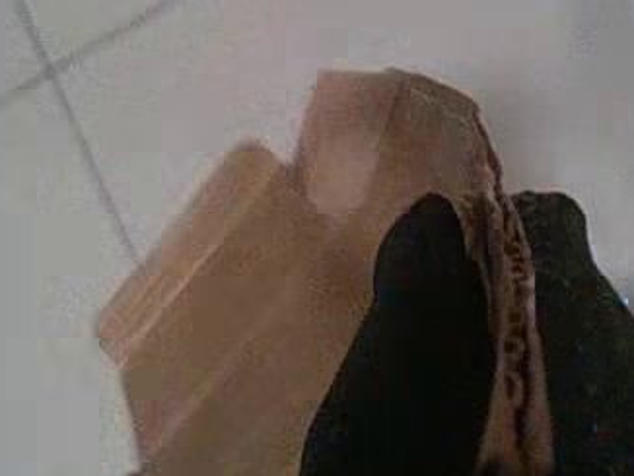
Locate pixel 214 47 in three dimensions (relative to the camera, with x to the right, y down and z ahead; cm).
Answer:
(-8.6, -16.2, 67.4)

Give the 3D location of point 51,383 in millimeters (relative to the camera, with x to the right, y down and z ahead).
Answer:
(-222, 122, 711)

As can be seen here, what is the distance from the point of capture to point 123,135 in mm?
698

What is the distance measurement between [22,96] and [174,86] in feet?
0.471

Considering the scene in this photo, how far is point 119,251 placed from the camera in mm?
696

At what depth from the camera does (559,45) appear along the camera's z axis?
23.90 inches

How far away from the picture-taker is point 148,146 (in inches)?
27.20

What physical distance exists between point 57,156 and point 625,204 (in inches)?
19.00

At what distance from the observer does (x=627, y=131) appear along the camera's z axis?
59.6 centimetres

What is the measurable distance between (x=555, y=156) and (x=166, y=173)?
32.4 centimetres

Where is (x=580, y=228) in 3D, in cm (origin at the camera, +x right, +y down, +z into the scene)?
(2.9, -0.1, 8.5)

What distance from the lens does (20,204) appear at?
0.727 metres

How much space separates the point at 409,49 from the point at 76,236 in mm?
327

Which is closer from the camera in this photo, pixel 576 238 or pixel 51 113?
pixel 576 238

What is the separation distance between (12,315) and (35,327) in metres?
0.026

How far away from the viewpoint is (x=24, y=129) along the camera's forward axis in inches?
28.53

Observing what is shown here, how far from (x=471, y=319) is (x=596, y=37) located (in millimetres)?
592

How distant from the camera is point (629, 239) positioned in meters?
0.598

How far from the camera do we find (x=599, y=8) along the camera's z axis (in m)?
0.599

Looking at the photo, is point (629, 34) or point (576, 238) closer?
point (576, 238)

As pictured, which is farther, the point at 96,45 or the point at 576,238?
the point at 96,45
